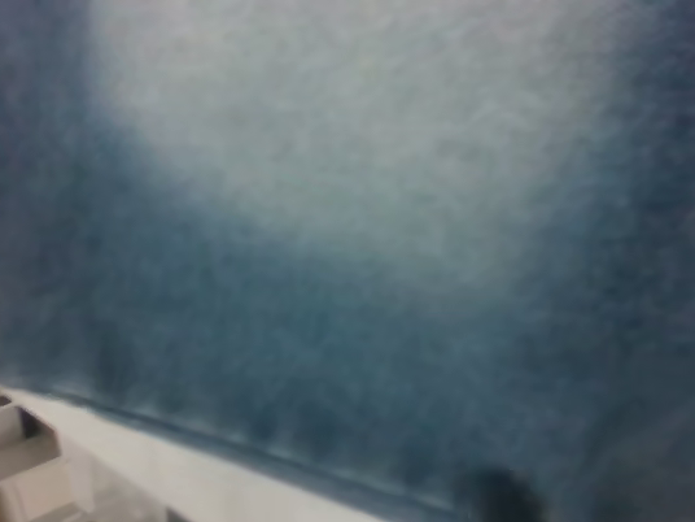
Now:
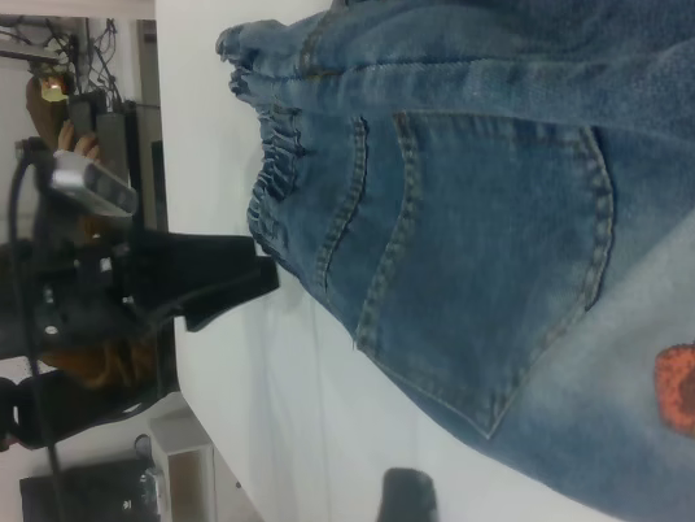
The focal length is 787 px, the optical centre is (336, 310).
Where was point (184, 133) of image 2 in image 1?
out of view
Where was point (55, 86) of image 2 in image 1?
out of view
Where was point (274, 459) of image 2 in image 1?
out of view
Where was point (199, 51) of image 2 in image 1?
out of view
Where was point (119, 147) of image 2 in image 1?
out of view
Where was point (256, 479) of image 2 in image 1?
out of view
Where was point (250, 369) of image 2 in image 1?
out of view
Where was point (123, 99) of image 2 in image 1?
out of view
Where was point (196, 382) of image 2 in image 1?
out of view
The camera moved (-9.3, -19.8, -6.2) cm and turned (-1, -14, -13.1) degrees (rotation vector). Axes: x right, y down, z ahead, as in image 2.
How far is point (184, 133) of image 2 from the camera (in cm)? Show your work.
Same point in image 1: out of view, so can't triangulate
Depth ≈ 76.7 cm
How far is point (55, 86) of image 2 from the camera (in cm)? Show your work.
Same point in image 1: out of view, so can't triangulate
Depth ≈ 197.0 cm
